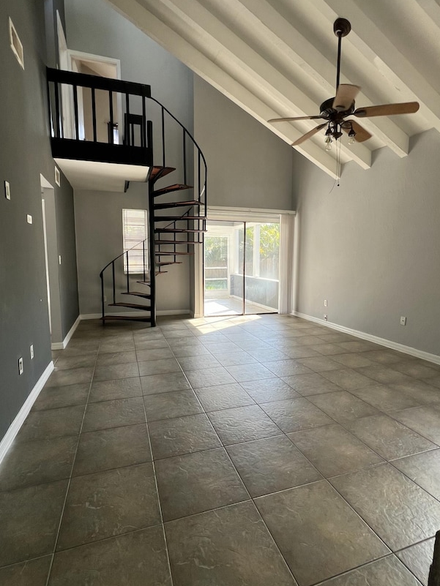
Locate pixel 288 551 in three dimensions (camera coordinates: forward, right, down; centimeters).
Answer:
(134, 30, 114)

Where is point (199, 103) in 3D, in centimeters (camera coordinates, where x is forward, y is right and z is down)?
(583, -40, -369)

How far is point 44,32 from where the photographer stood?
3.57 metres

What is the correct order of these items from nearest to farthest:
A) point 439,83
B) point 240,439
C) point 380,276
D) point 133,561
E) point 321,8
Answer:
point 133,561
point 240,439
point 321,8
point 439,83
point 380,276

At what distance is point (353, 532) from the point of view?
1.43 meters

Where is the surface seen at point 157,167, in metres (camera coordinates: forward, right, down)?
(4.81, -1.01, -2.01)

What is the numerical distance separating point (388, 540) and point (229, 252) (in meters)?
8.49

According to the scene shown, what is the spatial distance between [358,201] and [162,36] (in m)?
3.75

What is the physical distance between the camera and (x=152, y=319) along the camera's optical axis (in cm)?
553

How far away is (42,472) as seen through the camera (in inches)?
72.0

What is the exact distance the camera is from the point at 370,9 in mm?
2741

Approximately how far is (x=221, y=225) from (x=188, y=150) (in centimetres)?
276

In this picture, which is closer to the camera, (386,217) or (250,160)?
(386,217)

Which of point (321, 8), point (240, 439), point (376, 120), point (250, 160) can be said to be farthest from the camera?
point (250, 160)

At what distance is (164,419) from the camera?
242 centimetres

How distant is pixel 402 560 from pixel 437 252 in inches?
138

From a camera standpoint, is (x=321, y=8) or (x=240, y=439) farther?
(x=321, y=8)

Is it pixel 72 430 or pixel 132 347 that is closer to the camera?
pixel 72 430

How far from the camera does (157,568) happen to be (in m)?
1.26

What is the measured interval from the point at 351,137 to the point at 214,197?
11.1 feet

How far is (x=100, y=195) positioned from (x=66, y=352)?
3372 millimetres

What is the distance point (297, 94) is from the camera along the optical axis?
13.1ft

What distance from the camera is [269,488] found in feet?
5.56
